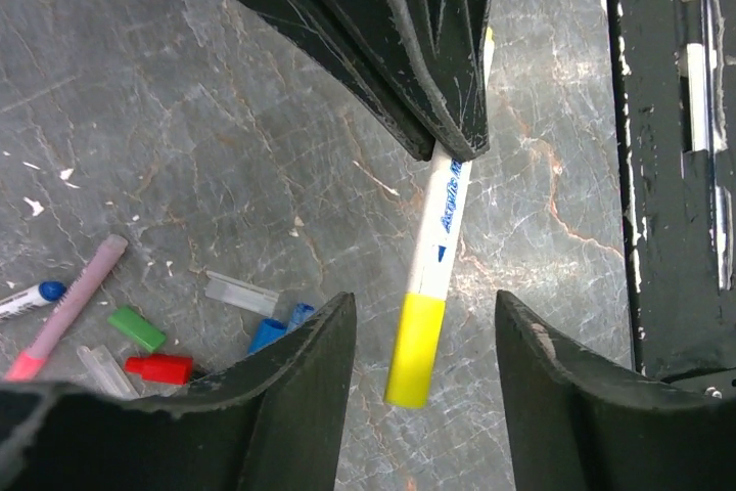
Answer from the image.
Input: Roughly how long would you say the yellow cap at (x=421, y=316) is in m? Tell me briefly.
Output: 0.030 m end to end.
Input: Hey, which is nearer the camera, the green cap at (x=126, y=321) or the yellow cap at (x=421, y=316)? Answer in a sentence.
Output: The yellow cap is in front.
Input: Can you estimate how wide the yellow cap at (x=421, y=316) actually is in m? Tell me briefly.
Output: Around 0.011 m, I'd say.
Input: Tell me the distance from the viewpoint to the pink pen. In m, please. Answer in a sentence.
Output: It's 0.246 m away.
